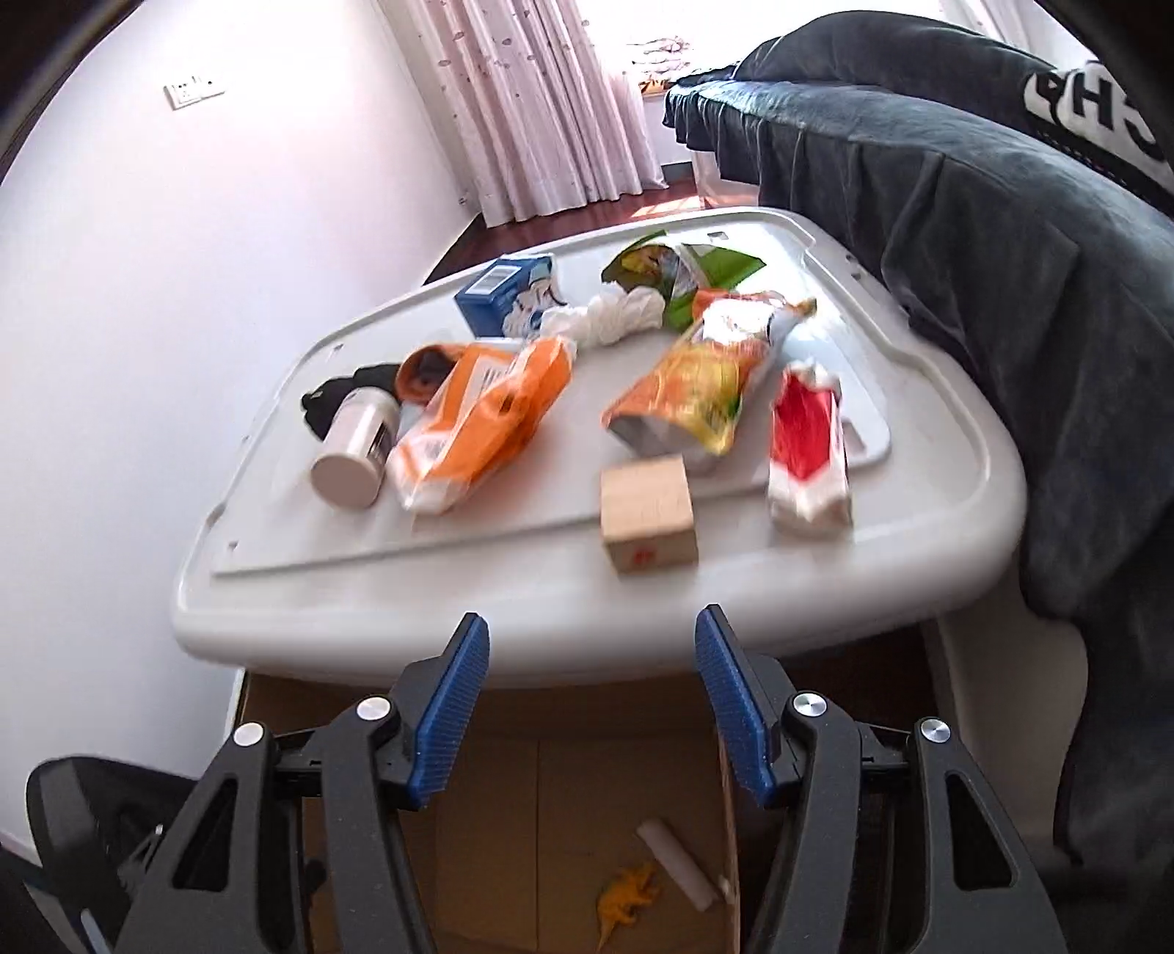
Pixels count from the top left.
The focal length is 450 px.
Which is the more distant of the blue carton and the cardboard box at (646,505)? The blue carton.
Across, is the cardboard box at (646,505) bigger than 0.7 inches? Yes.
